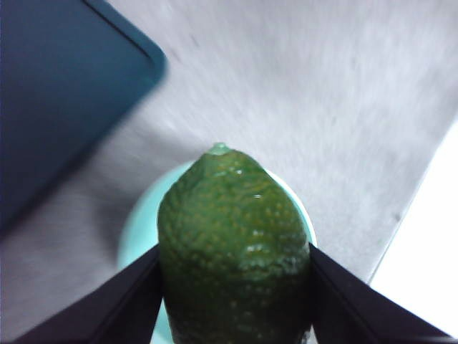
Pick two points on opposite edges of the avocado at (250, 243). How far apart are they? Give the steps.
Actual size ≈ 5.0 cm
Opposite edges: (159, 243), (308, 243)
Apparent size = 308 - 159 = 149 px
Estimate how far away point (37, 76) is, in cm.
24.6
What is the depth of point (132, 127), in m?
0.257
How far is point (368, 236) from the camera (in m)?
0.290
